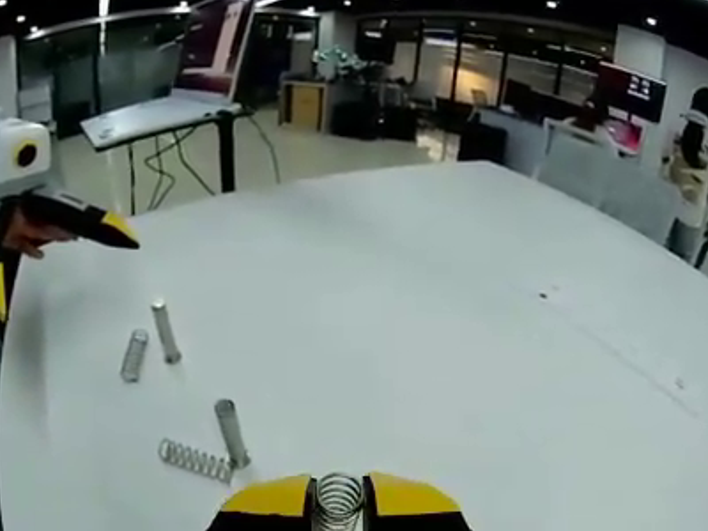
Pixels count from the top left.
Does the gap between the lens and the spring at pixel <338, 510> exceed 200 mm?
No
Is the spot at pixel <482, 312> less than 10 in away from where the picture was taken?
No
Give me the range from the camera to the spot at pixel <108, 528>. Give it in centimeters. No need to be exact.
Measured from the camera, the spot at pixel <108, 528> is 15 cm away.
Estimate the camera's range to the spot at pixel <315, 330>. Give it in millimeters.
The estimated depth of the spot at pixel <315, 330> from the camera is 337 mm.
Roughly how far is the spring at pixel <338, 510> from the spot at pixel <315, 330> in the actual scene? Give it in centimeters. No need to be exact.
A straight line from the spring at pixel <338, 510> to the spot at pixel <315, 330> would be 24 cm long.
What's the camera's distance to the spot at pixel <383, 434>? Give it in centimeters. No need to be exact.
Looking through the camera, the spot at pixel <383, 434> is about 24 cm away.
